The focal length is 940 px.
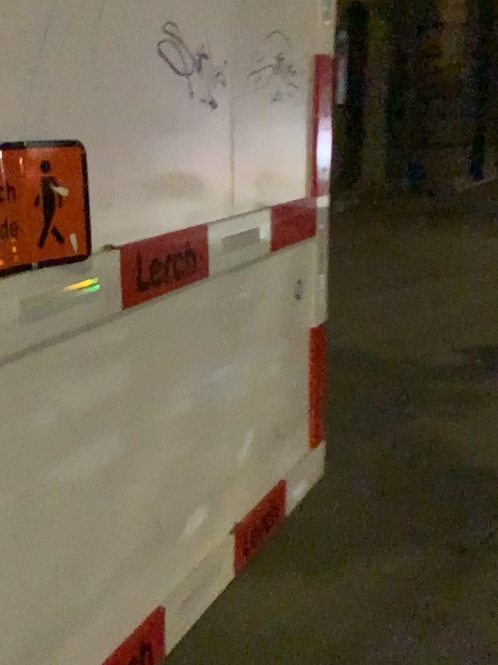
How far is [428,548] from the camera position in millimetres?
3230

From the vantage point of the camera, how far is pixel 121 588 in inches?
91.5

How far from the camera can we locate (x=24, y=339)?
188 centimetres

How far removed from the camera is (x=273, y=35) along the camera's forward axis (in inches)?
121

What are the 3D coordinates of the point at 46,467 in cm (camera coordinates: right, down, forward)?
(-43, 29, 196)

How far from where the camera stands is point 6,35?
5.65 feet

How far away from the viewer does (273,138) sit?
3144 millimetres

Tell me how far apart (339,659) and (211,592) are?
0.45 m

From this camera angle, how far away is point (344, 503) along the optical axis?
142 inches

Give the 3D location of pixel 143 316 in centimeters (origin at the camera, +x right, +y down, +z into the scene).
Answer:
(-26, -4, 236)

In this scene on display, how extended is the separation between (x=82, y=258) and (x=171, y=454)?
0.79m

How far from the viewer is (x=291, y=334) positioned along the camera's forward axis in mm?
3470

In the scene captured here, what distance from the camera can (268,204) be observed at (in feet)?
10.4

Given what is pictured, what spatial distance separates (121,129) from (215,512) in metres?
1.26

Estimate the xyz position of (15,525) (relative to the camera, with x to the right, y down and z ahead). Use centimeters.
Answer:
(-47, 39, 187)
